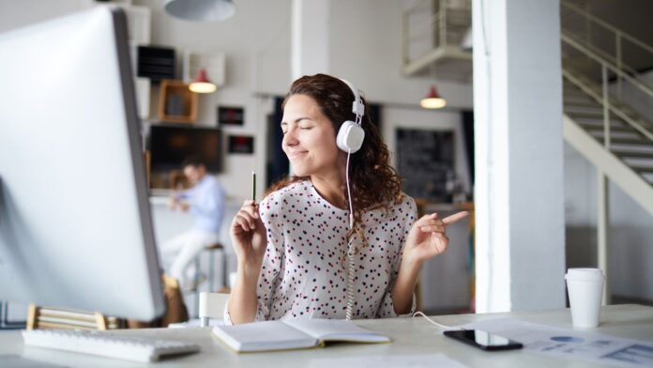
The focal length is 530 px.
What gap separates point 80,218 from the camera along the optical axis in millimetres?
653

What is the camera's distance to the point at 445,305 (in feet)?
22.6

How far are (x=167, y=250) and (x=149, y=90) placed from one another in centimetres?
187

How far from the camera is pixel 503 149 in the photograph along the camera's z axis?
2.00 m

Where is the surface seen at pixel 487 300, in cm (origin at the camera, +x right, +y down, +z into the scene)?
(62, 45, 207)

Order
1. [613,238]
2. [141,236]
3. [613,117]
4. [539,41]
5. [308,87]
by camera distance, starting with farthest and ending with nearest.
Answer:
1. [613,238]
2. [613,117]
3. [539,41]
4. [308,87]
5. [141,236]

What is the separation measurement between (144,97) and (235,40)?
4.47ft

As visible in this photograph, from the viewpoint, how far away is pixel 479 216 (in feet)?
6.95

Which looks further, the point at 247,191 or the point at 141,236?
the point at 247,191

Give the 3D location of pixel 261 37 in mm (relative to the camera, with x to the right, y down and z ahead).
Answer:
(-826, -1859, 6770)

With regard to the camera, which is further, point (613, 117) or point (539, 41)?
point (613, 117)

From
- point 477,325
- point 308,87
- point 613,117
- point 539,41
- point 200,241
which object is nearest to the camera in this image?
point 477,325

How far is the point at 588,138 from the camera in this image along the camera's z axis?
5332 millimetres

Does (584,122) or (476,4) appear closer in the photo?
(476,4)

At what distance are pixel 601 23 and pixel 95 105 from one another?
6.54 meters

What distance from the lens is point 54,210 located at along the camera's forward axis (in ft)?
2.19

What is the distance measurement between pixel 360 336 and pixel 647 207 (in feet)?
15.6

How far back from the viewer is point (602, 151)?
5195 millimetres

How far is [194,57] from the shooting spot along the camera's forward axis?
6.39 m

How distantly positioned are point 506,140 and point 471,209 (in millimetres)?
4156

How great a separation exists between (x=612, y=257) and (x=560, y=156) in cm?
664

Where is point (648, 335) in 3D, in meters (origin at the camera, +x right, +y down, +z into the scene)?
(0.65, 0.31, 1.08)

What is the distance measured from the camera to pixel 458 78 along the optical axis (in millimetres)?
7461
